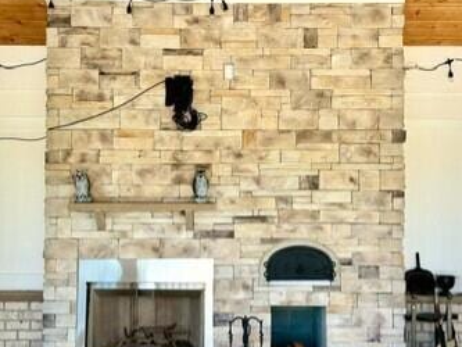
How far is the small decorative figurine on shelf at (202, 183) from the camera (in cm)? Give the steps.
Endpoints: (200, 167), (200, 202)
Physical size ~ 26.6 cm
Apparent size = 202 - 167 = 35 px
Focal length ~ 560 px
Distance from the camera = focal length * physical size / apparent size = 560 * 26.6 / 35 = 425.6 cm
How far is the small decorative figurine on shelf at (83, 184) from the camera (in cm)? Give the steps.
Endpoints: (81, 169), (83, 203)
Physical size ~ 25.7 cm
Apparent size = sqrt((83 - 81)**2 + (203 - 169)**2) = 34 px
Distance from the camera = focal length * physical size / apparent size = 560 * 25.7 / 34 = 423.3 cm
